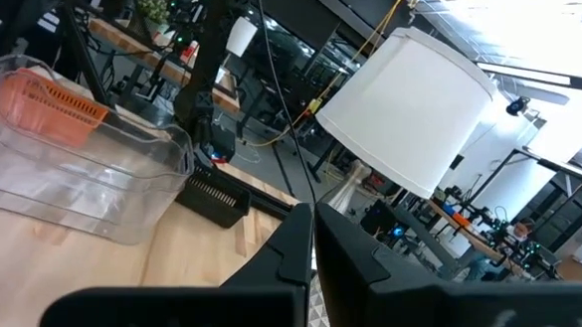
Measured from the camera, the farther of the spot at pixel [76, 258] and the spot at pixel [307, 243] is the spot at pixel [76, 258].
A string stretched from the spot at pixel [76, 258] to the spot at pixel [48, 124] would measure 28.2 cm.
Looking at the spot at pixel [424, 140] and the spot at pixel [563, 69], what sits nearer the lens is the spot at pixel [424, 140].
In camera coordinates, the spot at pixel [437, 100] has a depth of 50.5 cm.
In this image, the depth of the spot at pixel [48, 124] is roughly 53.3 cm.
